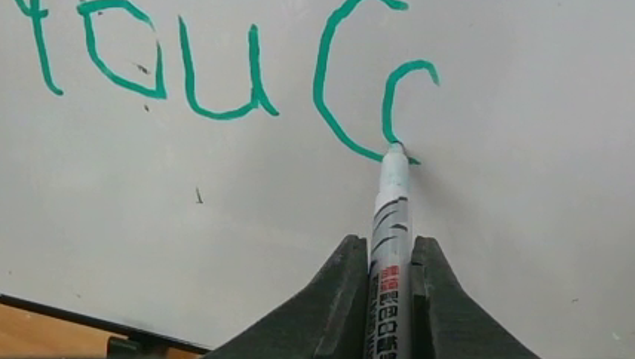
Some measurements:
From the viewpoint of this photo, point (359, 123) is 7.5 inches away.
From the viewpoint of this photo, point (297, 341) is 3.5 inches away.
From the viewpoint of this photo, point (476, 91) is 6.8 inches away.
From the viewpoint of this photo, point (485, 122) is 7.0 inches away.
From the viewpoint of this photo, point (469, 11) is 6.3 inches away.
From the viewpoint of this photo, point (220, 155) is 8.5 inches away.
